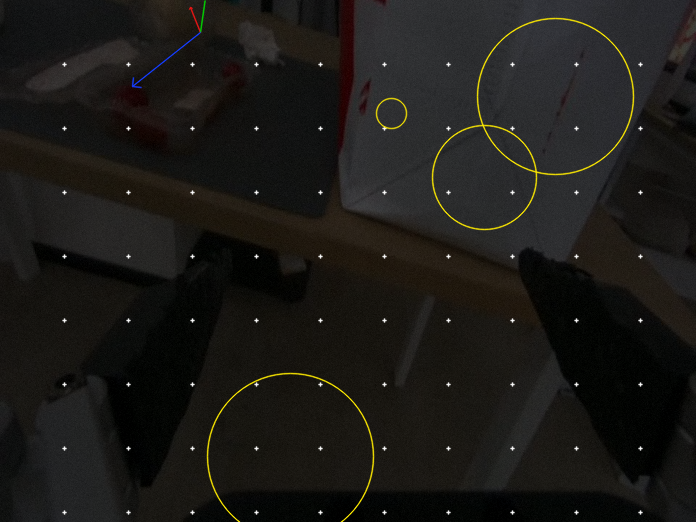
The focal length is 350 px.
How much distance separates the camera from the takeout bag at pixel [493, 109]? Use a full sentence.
The distance from the camera to the takeout bag at pixel [493, 109] is 10.4 inches.

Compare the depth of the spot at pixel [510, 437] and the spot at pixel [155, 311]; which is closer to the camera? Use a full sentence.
Comparing the spot at pixel [510, 437] with the spot at pixel [155, 311], the nearer to the camera is the spot at pixel [155, 311].

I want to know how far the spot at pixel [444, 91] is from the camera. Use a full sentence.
The depth at the spot at pixel [444, 91] is 10.6 inches.

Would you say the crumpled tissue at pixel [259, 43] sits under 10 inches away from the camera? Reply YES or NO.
NO.

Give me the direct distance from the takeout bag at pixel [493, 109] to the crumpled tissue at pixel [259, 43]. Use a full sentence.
distance from the takeout bag at pixel [493, 109] to the crumpled tissue at pixel [259, 43] is roughly 16.8 inches

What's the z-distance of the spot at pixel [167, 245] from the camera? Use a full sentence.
The distance from the camera to the spot at pixel [167, 245] is 48.2 inches.

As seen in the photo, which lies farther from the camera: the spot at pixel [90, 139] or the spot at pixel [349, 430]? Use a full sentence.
Between the spot at pixel [90, 139] and the spot at pixel [349, 430], the greater distance from the camera belongs to the spot at pixel [349, 430].

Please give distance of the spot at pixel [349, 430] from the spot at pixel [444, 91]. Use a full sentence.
The 3D distance between the spot at pixel [349, 430] and the spot at pixel [444, 91] comes to 38.9 inches.

